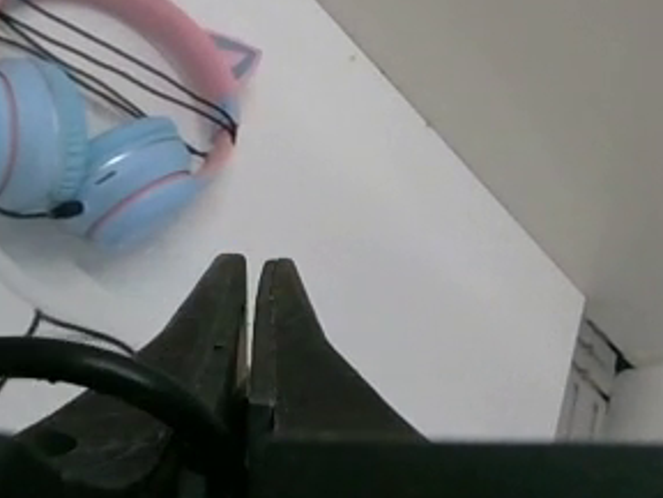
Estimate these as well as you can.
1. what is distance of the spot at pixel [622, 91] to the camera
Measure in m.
0.696 m
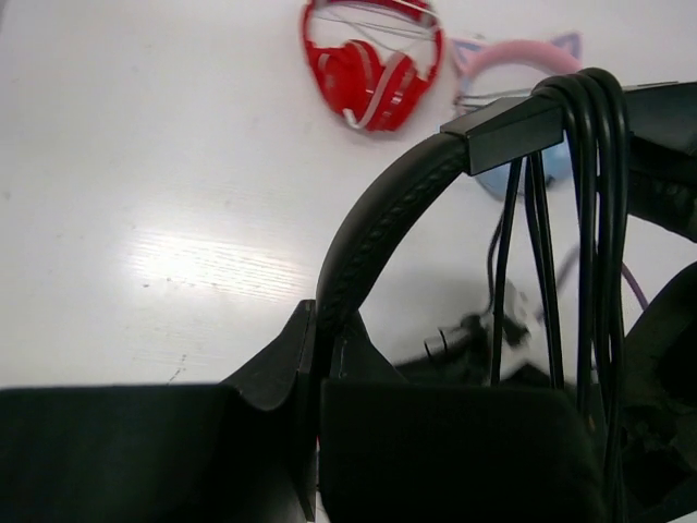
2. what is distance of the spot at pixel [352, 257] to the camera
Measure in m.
0.108 m
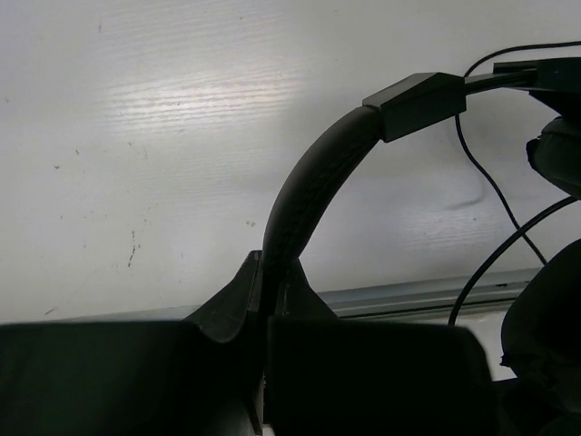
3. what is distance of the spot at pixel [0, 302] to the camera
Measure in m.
0.377 m
